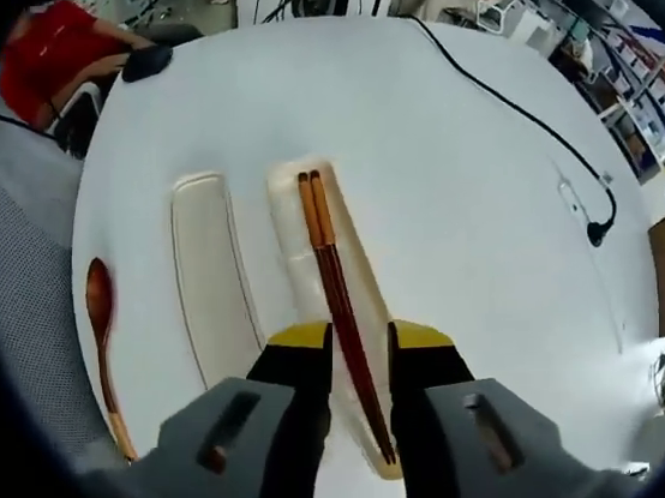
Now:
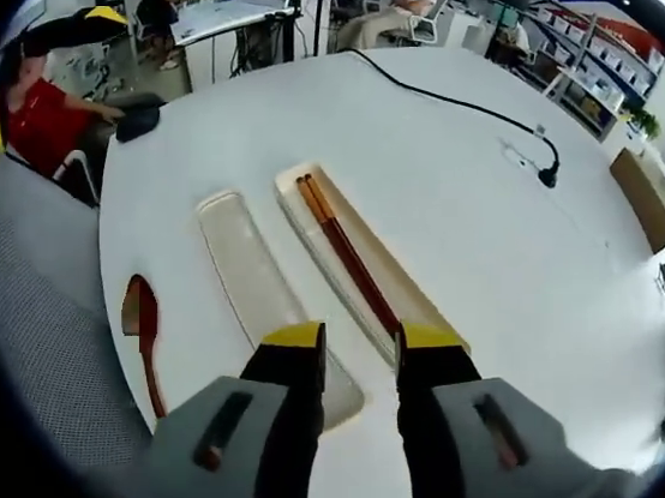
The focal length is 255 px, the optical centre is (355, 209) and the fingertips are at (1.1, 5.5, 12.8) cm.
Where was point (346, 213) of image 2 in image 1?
[348, 235]
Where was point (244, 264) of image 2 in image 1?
[209, 274]
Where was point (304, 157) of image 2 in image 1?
[313, 148]
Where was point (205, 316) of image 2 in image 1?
[159, 326]
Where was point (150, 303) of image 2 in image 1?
[106, 296]
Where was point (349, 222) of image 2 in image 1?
[349, 248]
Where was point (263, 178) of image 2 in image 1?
[260, 163]
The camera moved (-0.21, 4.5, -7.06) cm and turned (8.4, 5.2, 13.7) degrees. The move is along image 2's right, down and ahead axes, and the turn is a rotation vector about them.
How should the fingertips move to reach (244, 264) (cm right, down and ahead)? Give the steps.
Match in image 1: (209, 274)
Lens distortion: too large to triangulate
Estimated depth ≈ 20.8 cm
Right of the camera ≈ -9.9 cm
Down from the camera ≈ 5.0 cm
From the fingertips = (right, down, depth) - fingertips = (-9.9, 5.0, 20.8) - (1.1, 5.5, 12.8) = (-11.0, -0.5, 8.0) cm
Between the fingers? no
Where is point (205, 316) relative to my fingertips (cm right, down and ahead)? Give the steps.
Match in image 1: (159, 326)
Lens distortion: too large to triangulate
Estimated depth ≈ 17.4 cm
Right of the camera ≈ -12.7 cm
Down from the camera ≈ 9.1 cm
From the fingertips = (right, down, depth) - fingertips = (-12.7, 9.1, 17.4) - (1.1, 5.5, 12.8) = (-13.8, 3.6, 4.6) cm
Between the fingers? no
